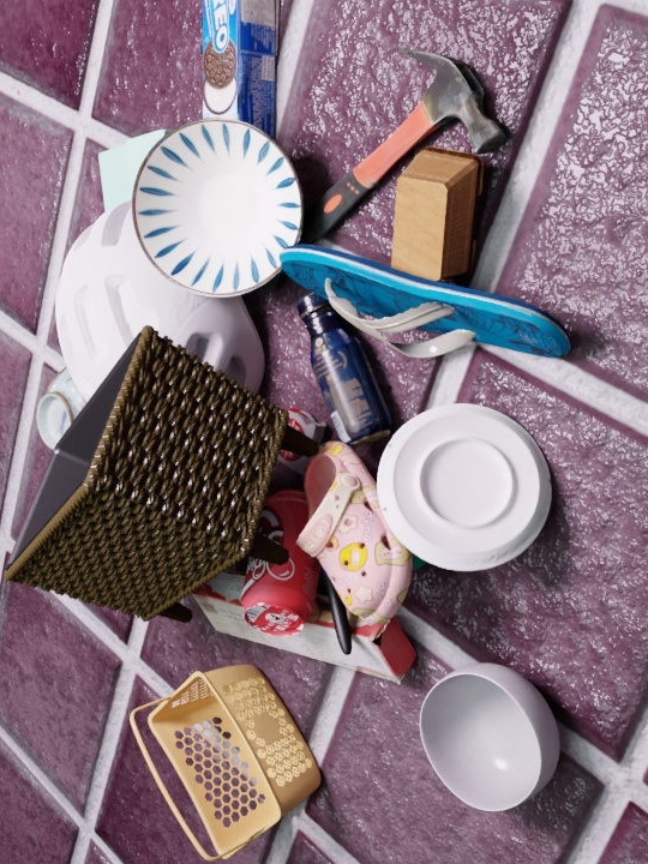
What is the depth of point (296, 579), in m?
1.105
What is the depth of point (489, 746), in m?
1.002
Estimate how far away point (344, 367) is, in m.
1.080
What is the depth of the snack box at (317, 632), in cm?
118.9
